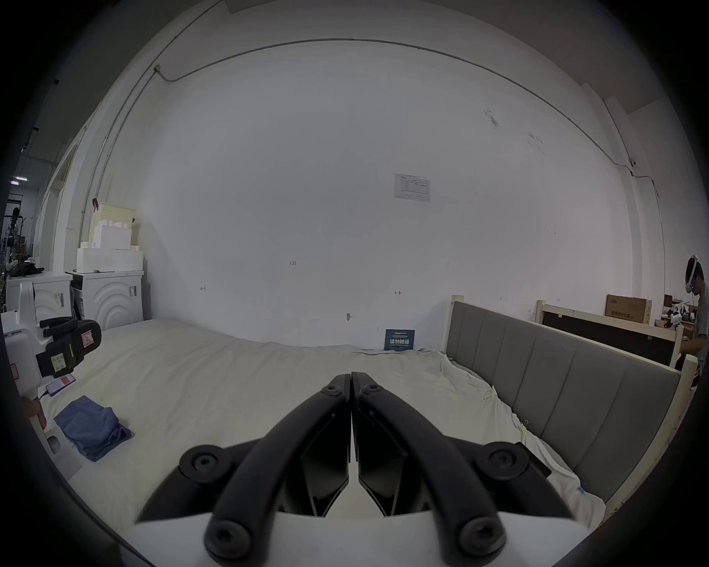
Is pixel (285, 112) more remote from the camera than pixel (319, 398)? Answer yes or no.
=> Yes
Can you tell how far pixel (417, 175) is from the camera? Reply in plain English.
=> Looking through the camera, pixel (417, 175) is about 1.146 m away.
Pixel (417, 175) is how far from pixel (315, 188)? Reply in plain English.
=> A straight line from pixel (315, 188) to pixel (417, 175) would be 0.626 m long.
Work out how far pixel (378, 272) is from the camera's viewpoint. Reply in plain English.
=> In camera coordinates, pixel (378, 272) has a depth of 1.177 m.
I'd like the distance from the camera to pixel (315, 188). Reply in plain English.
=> Pixel (315, 188) lies at roughly 1.140 m from the camera.
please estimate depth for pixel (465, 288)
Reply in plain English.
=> Pixel (465, 288) appears at a camera distance of 1.192 m.
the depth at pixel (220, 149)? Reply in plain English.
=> The photo places pixel (220, 149) at a depth of 1.099 m.
